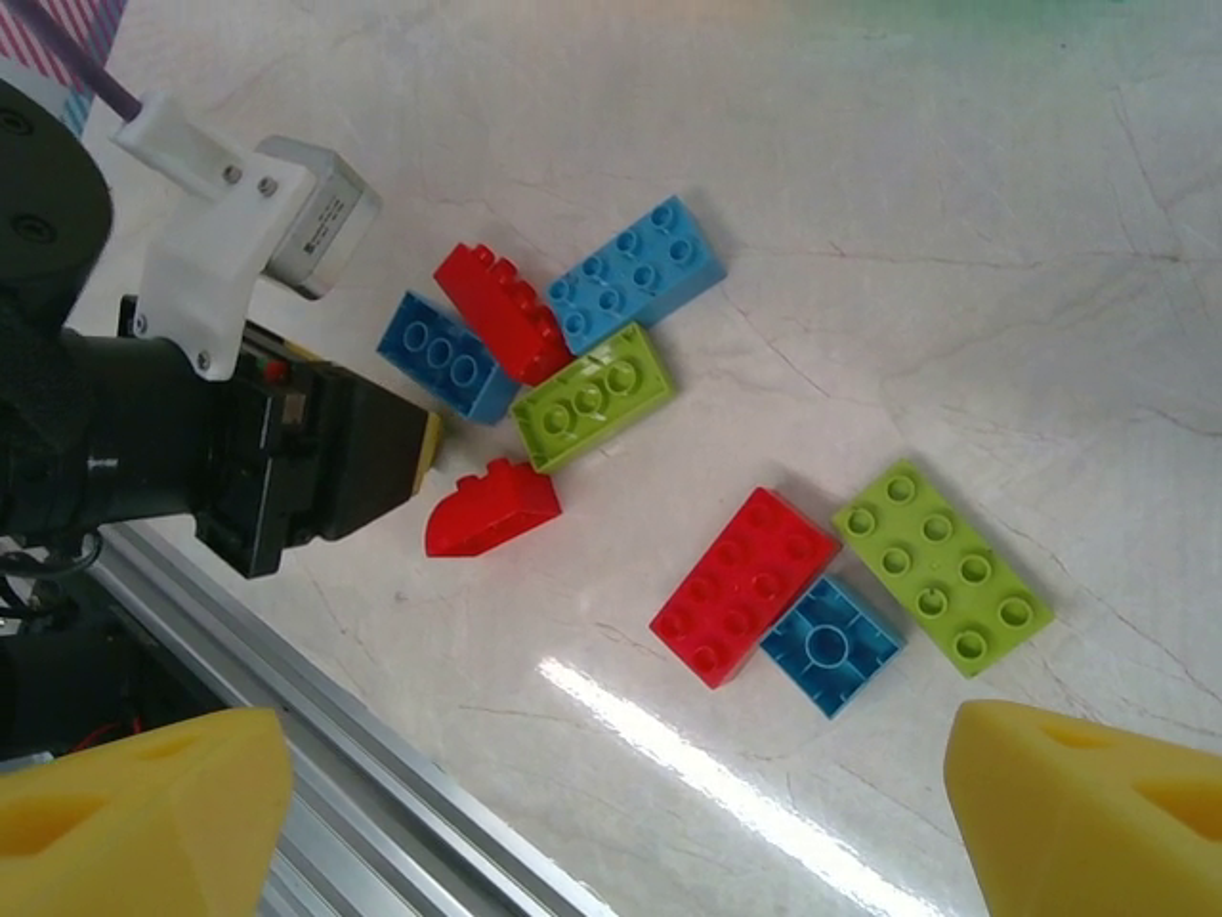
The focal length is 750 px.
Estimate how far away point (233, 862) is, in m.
0.08
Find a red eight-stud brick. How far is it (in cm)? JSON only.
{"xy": [743, 587], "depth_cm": 25.0}
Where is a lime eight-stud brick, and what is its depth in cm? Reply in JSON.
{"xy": [940, 566], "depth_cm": 23.1}
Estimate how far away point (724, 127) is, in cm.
29.1
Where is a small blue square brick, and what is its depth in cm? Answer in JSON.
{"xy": [831, 648], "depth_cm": 23.6}
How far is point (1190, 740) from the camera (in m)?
0.21
